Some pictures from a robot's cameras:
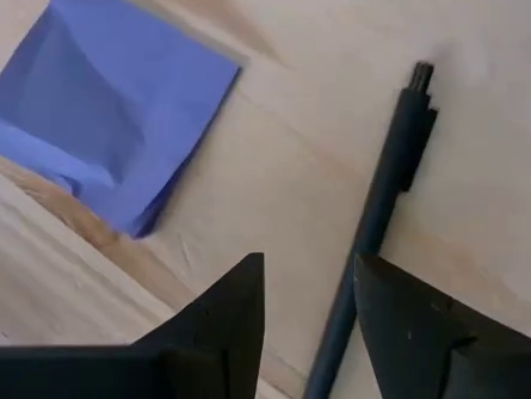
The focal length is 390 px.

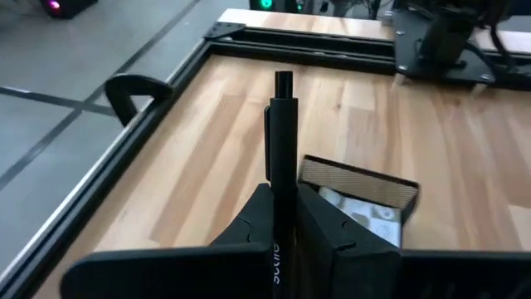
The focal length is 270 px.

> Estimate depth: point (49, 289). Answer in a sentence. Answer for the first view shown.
Point (49, 289) is at a depth of 17.2 centimetres.
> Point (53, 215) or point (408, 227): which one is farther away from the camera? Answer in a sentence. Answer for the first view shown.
Between point (408, 227) and point (53, 215), the one that lies farther from the camera is point (53, 215).
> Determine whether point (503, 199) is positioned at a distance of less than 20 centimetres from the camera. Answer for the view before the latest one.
Yep.
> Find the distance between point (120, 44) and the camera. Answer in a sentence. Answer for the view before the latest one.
The distance from the camera to point (120, 44) is 14.8 centimetres.
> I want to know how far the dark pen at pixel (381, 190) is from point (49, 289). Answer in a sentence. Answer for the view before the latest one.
The distance separating the dark pen at pixel (381, 190) and point (49, 289) is roughly 14.7 centimetres.
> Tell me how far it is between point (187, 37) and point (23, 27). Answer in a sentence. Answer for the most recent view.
The estimated distance from point (23, 27) to point (187, 37) is 168.1 centimetres.
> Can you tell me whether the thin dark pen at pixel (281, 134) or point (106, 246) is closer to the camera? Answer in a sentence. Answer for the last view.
Checking the thin dark pen at pixel (281, 134) against point (106, 246), the one with less depth is the thin dark pen at pixel (281, 134).
